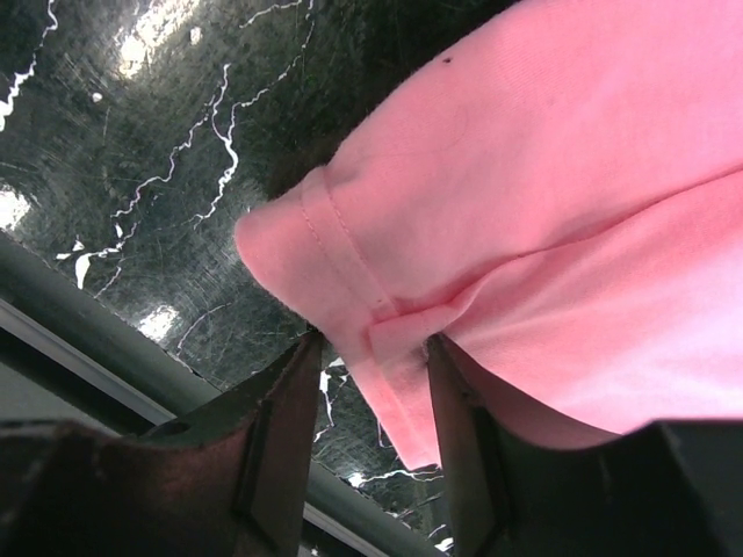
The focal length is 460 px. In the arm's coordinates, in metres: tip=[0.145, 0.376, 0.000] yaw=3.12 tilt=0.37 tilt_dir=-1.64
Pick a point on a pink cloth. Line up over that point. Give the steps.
Pink cloth: pixel (535, 205)
Going straight down, the gripper lands at: (370, 342)
Offset right in the image ≈ 0.044 m
Offset up in the image ≈ 0.049 m
Image right, in the arm's axes = (cos(yaw), sin(yaw)) = (cos(3.12), sin(3.12)) = (-1.000, 0.022)
Image up, in the arm's axes = (-sin(yaw), cos(yaw)) = (-0.022, -1.000)
Move = offset right * image right + offset up * image up = 0.044 * (-1.000, 0.022) + 0.049 * (-0.022, -1.000) = (-0.045, -0.048) m
New position = tip + move = (0.145, 0.376) + (-0.045, -0.048) = (0.100, 0.328) m
Length of the move = sqrt((-0.045)^2 + (-0.048)^2) = 0.066 m
Lined up before the move (within 0.02 m)? 0.066 >= 0.02, so no
